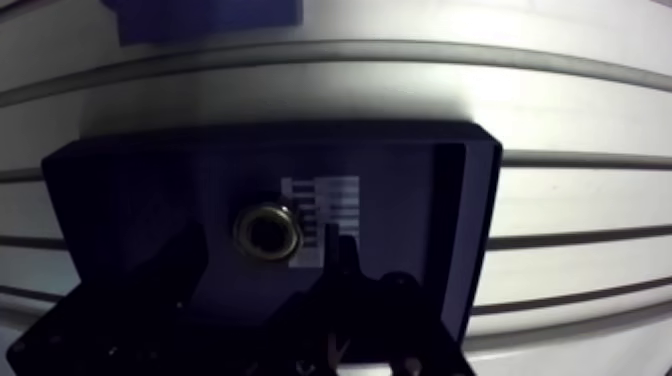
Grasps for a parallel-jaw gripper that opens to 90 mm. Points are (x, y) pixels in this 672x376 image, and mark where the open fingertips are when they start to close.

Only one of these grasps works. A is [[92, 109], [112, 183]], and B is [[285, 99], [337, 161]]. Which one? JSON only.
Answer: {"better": "B", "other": "off_balance"}

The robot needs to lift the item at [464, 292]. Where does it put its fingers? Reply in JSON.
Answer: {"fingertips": [[247, 103], [253, 160]]}

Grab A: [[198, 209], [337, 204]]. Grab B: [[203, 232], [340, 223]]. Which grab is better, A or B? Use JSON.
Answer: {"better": "B", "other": "slips"}

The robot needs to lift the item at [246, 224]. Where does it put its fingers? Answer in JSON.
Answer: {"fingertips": [[205, 235], [339, 228]]}

